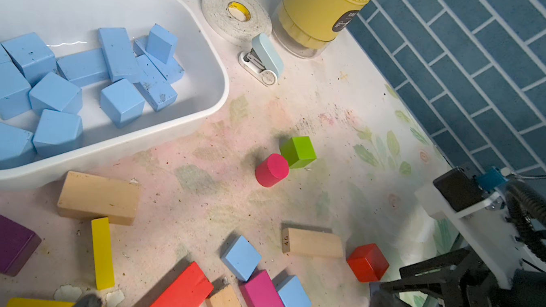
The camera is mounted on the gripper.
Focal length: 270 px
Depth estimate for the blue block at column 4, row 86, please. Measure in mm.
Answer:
228
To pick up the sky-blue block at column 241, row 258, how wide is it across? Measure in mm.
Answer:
32
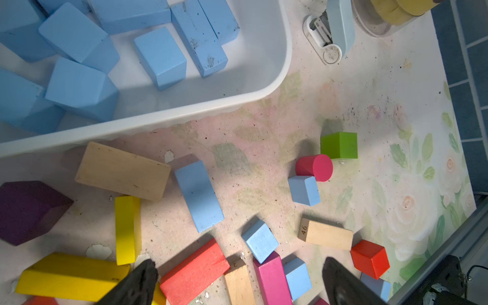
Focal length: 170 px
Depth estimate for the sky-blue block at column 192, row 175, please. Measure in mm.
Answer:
161
